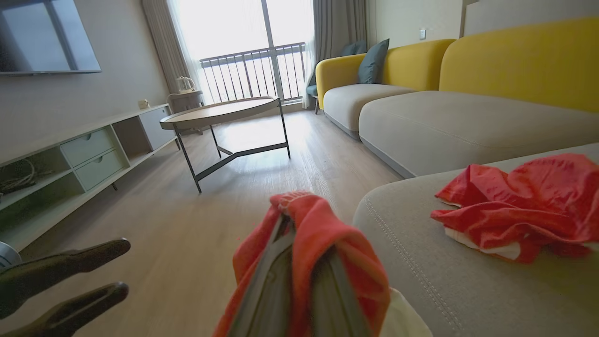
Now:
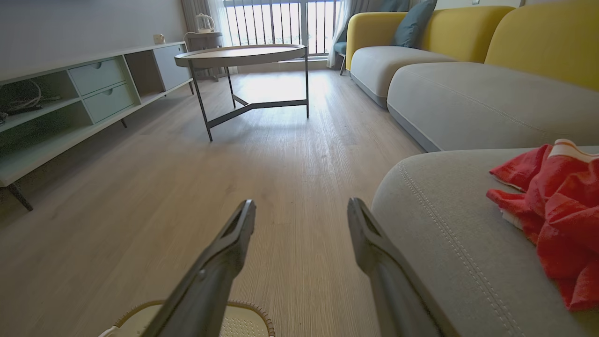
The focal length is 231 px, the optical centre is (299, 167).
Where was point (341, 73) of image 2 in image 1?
[316, 112]
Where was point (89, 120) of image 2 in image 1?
[81, 188]
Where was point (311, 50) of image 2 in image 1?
[286, 95]
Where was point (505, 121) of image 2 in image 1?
[453, 143]
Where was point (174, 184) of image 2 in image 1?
[167, 242]
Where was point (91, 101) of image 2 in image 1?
[82, 171]
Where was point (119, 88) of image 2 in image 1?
[108, 155]
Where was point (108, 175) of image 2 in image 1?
[100, 242]
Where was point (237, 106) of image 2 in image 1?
[223, 156]
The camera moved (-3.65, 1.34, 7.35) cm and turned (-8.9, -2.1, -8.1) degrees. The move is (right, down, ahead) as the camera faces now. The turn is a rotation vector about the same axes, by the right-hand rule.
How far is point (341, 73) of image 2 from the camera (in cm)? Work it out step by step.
Same point in image 1: (316, 112)
Lens distortion: small
With the camera's turn undone = (316, 112) rotated by (8.9, 2.1, 8.1) degrees = (336, 76)
Disparity in x = 336 - 341 = -5 px, too small to triangulate
Estimated depth ~ 287.9 cm
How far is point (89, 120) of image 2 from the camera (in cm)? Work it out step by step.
Same point in image 1: (81, 188)
Lens distortion: too large to triangulate
Estimated depth ~ 123.3 cm
